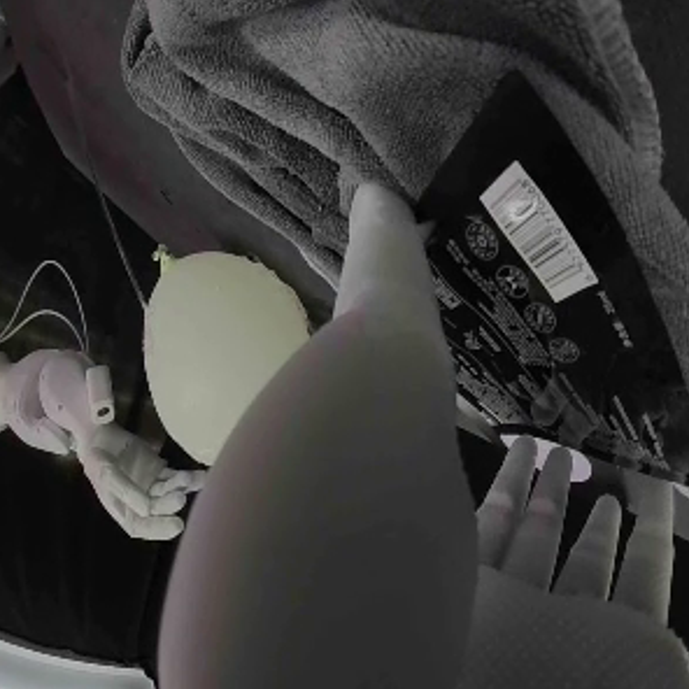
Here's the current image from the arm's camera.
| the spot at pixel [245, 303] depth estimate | 0.273 meters |
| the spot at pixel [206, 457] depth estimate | 0.283 meters |
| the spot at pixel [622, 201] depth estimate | 0.046 meters |
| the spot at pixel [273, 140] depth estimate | 0.104 meters |
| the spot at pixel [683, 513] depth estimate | 0.137 meters |
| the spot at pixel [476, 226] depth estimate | 0.080 meters |
